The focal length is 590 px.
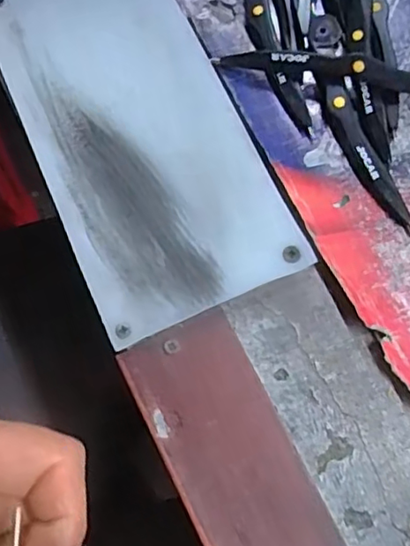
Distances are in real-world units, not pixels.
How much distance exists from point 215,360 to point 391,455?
0.270ft

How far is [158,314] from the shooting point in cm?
25.6

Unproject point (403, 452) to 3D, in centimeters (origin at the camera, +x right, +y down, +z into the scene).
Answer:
(8.2, 7.4, 24.8)

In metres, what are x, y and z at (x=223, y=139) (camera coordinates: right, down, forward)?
(0.009, -0.063, 0.276)

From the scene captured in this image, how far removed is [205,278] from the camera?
0.259 metres

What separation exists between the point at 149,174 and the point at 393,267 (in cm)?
11.9

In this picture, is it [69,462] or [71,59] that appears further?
[71,59]

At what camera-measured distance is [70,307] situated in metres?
0.440

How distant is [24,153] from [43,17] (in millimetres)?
659

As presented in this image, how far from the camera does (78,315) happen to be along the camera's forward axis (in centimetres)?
44.0

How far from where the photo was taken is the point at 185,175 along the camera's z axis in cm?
27.3

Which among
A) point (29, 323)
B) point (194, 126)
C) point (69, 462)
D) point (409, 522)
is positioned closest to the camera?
point (69, 462)

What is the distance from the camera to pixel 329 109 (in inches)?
10.88

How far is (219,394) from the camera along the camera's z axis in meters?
0.254

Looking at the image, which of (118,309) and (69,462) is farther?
(118,309)

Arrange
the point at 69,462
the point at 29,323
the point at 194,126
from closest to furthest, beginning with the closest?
1. the point at 69,462
2. the point at 194,126
3. the point at 29,323

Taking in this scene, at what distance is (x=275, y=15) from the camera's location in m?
0.293

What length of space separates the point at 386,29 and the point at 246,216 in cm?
12.0

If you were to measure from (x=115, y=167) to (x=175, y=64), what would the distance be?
0.059 meters

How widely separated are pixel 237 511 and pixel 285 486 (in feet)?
0.070

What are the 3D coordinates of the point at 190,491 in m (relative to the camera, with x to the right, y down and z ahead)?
(-0.006, 0.088, 0.246)

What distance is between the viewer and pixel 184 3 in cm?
29.3

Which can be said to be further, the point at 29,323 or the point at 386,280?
the point at 29,323
